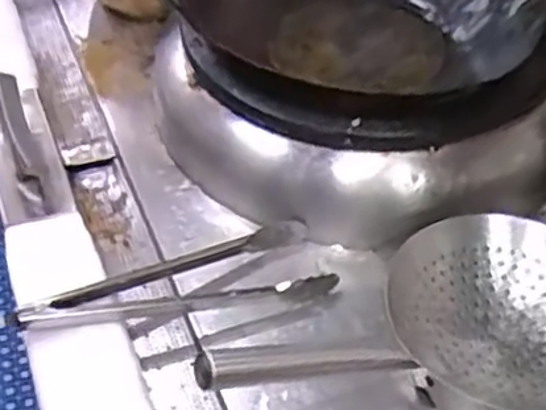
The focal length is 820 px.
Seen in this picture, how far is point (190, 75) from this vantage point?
3.317 feet

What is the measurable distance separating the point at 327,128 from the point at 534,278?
0.883 feet

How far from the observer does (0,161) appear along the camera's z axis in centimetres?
96.3

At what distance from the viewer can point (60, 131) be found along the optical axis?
1076mm

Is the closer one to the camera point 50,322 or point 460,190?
point 50,322

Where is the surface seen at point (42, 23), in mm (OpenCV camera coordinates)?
(-344, -272, 1225)

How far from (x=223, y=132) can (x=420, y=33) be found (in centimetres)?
32.3

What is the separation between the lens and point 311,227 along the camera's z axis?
92.8 cm

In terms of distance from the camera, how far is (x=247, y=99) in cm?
94.0

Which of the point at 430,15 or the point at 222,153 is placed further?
the point at 430,15

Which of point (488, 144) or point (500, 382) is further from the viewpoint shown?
point (488, 144)

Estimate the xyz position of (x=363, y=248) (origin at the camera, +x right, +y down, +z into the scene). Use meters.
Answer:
(0.103, 0.050, 0.931)

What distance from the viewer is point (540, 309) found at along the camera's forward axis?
2.743ft

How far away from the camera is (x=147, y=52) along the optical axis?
120.4 cm

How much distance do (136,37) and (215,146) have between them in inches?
12.81

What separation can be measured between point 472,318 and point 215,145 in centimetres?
36.4

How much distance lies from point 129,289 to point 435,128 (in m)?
0.368

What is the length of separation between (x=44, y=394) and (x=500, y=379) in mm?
434

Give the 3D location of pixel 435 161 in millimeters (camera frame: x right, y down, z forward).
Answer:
(175, -47, 884)

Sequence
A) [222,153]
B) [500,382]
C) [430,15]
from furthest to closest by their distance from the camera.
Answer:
1. [430,15]
2. [222,153]
3. [500,382]

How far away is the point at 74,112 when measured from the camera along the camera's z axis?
1.096m

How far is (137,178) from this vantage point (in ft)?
3.335

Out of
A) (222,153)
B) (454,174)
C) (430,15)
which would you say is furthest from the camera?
(430,15)
